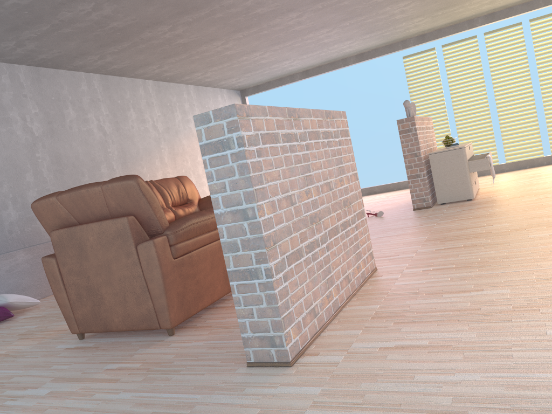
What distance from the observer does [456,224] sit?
414cm

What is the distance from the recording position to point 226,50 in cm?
634

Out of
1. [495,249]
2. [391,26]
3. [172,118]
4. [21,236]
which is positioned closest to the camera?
[495,249]

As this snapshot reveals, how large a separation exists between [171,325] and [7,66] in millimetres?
3969

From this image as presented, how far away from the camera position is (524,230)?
11.1 feet

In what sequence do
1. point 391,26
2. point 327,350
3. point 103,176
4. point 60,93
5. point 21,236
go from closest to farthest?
1. point 327,350
2. point 21,236
3. point 60,93
4. point 103,176
5. point 391,26

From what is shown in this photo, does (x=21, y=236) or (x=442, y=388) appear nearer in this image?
(x=442, y=388)

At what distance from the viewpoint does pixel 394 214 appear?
5.50m

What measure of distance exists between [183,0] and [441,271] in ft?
10.8

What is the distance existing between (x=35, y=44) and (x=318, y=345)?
4.26 metres

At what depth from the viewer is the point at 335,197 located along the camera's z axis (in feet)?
8.72

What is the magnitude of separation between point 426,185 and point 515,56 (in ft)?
11.4

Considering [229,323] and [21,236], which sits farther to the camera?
[21,236]

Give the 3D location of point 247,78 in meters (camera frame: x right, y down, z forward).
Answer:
(-0.50, -2.27, 8.44)

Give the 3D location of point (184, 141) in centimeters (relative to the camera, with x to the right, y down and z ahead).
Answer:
(-145, -104, 761)

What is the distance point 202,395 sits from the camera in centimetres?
181

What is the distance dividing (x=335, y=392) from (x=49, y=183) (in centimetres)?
465

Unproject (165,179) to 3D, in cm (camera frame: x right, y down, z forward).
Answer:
(-131, -33, 567)

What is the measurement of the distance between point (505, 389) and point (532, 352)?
265 mm

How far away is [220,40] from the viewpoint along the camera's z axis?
585 cm

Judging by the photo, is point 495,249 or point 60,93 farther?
point 60,93

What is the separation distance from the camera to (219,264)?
120 inches

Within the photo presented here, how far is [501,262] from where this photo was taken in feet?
8.96
